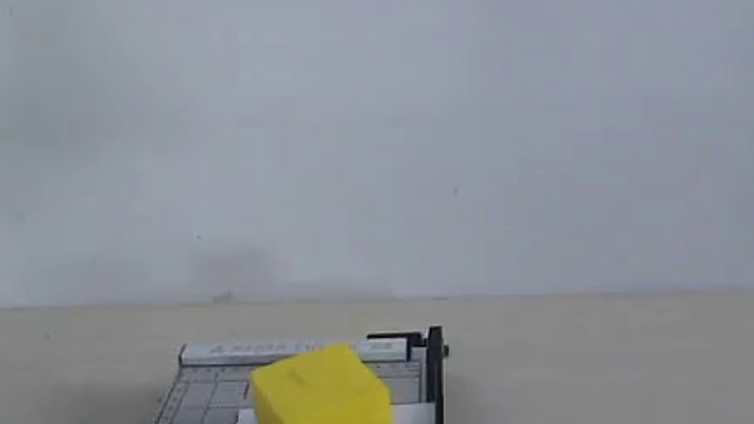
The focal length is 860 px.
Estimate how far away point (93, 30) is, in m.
0.674
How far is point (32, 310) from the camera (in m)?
0.814
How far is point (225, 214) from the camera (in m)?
0.741
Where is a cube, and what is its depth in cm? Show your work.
Location: (320, 396)
Endpoints: (256, 419), (389, 396)
Span in pixels = √((389 - 256)² + (419 - 396)²) = 135 px
Real span ≈ 7.6 cm
Depth = focal length × real span / span in pixels = 860 × 7.6 / 135 = 48.4 cm
